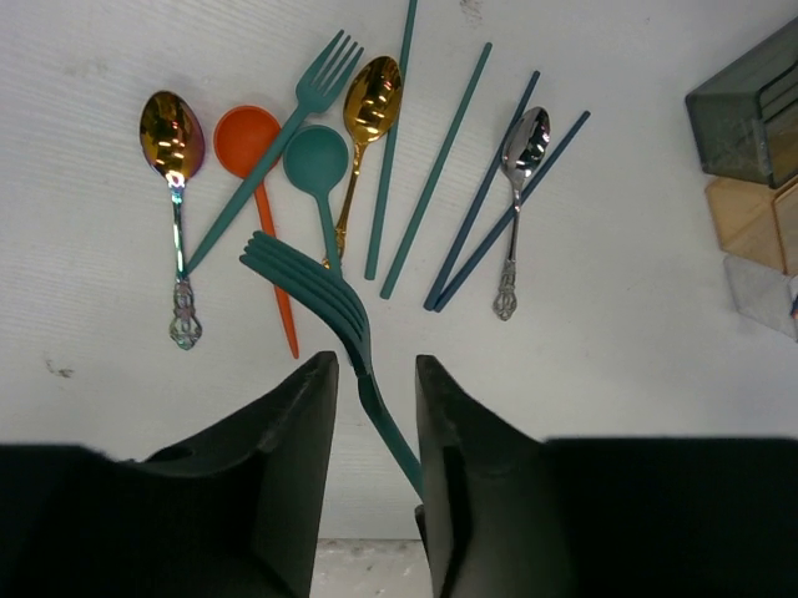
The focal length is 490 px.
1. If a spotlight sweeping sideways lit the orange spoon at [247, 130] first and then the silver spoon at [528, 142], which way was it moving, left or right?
right
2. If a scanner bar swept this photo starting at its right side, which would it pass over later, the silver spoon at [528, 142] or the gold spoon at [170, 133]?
the gold spoon
